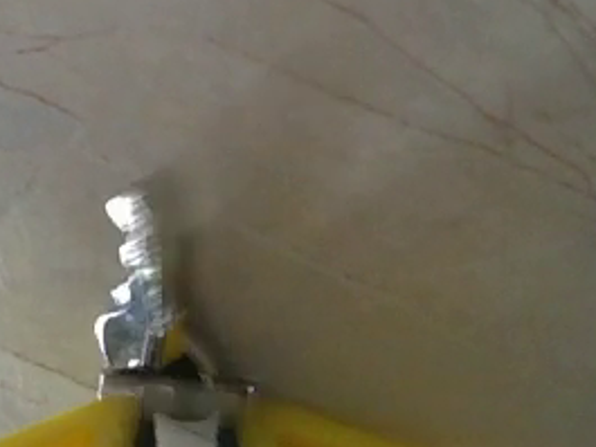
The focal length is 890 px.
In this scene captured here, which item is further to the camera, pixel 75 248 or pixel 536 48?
pixel 75 248

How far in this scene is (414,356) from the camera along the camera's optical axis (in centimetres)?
8.1

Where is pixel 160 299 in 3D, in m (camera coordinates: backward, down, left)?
(-0.084, 0.007, 0.013)

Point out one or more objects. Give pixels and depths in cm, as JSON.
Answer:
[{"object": "key", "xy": [149, 286], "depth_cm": 8.4}]

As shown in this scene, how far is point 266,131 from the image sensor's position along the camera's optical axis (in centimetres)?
7.0

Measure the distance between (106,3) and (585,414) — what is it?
0.052 metres

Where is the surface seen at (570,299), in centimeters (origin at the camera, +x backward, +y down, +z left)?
(-7.2, 0.6, -2.0)

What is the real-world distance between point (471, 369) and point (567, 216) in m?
0.019

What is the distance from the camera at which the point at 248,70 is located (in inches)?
2.62

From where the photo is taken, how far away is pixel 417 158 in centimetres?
6.8

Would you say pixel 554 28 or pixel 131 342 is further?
pixel 131 342

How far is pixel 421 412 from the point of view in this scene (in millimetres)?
85

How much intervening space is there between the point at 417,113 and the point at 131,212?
2.8cm

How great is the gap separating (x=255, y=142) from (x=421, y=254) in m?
0.016

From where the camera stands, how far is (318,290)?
79mm

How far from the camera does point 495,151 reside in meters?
0.065

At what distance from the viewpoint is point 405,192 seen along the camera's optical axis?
7.0 cm

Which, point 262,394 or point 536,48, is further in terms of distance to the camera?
point 262,394
